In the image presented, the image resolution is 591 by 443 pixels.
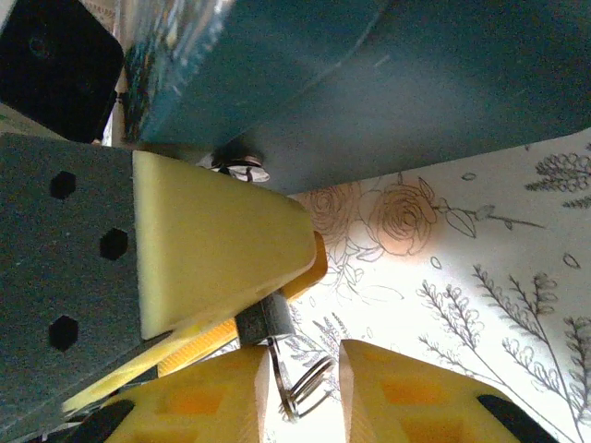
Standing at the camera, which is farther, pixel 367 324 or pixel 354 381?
pixel 367 324

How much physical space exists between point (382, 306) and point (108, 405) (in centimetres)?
9.9

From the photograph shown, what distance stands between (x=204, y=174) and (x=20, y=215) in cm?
3.4

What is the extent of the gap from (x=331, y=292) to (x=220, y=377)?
9.1 centimetres

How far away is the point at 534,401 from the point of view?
3.82 inches

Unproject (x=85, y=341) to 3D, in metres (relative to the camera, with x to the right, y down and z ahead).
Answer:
(-0.036, 0.021, 0.061)

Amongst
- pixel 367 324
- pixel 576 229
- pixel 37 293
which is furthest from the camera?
pixel 367 324

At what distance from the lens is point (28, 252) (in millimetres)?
65

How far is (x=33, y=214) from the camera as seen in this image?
6.6cm

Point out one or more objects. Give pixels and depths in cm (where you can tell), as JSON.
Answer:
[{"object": "wire ring", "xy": [294, 406]}, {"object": "padlock", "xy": [264, 319], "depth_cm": 8.6}, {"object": "key", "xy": [283, 389]}, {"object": "tilted blue box", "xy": [443, 83]}]

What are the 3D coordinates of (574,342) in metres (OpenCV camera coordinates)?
(0.070, 0.031, 0.090)

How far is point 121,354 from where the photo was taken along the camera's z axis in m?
0.061

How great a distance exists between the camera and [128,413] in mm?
60

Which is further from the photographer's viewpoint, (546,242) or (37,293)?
(546,242)

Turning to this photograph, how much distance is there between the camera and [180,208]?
0.218 ft

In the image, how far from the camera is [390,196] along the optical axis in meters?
0.136

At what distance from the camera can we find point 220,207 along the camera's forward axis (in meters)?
0.071

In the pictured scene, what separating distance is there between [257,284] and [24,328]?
0.041m
